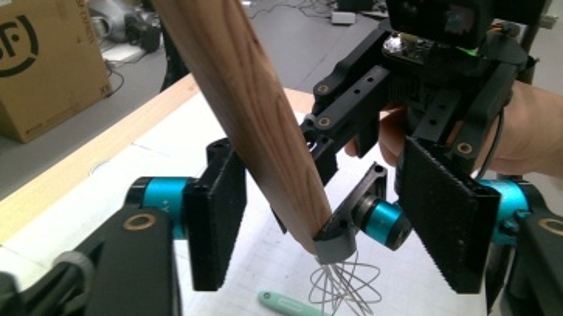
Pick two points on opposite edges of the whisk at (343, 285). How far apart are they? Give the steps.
Physical span ≈ 6.6 cm
Opposite edges: (311, 283), (375, 288)
Span in pixels = √((375 - 311)² + (288 - 283)²) = 64 px
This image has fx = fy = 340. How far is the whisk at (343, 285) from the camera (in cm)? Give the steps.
Depth = focal length × physical span / span in pixels = 340 × 6.6 / 64 = 35.1 cm
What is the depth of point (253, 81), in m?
0.085
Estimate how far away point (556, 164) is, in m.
0.207
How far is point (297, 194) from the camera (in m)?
0.109
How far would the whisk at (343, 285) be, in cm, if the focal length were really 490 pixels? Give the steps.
Depth = focal length × physical span / span in pixels = 490 × 6.6 / 64 = 50.5 cm
